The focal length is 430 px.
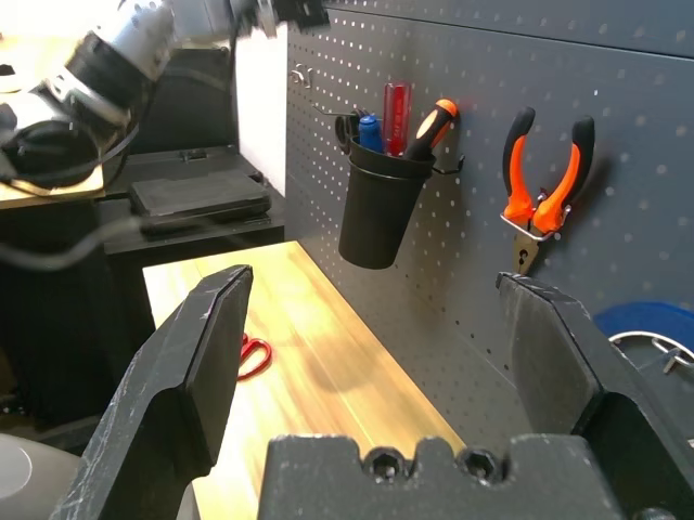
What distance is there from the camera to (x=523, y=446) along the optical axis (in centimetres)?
6.0

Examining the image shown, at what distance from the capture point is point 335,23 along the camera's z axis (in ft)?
1.90

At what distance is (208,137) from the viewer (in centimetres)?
161.2

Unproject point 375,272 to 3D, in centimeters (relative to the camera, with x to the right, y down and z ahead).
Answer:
(5.2, 1.8, 61.1)

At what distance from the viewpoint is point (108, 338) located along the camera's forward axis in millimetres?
918

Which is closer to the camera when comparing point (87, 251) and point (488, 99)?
point (488, 99)

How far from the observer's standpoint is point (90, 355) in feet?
3.39

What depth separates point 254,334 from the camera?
62.8 centimetres

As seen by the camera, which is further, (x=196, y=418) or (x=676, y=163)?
(x=676, y=163)

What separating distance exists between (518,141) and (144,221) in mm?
950

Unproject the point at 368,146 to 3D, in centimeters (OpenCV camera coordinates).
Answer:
(2.6, -9.9, 37.6)

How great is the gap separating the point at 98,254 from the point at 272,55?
0.67 m

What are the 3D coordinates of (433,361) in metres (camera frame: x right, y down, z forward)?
(0.116, 0.124, 0.526)

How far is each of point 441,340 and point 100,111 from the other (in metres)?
0.41

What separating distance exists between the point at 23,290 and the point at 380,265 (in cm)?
84.2

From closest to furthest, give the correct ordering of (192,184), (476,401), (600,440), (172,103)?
(600,440), (476,401), (192,184), (172,103)

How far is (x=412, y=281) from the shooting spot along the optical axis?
0.53 m

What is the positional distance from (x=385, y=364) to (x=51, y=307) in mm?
771

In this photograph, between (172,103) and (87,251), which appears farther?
(172,103)

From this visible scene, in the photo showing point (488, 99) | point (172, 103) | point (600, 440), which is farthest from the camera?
point (172, 103)

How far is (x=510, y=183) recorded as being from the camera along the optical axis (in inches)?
12.69

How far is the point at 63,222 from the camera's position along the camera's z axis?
85.5 centimetres

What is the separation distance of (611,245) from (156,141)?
155.5 cm
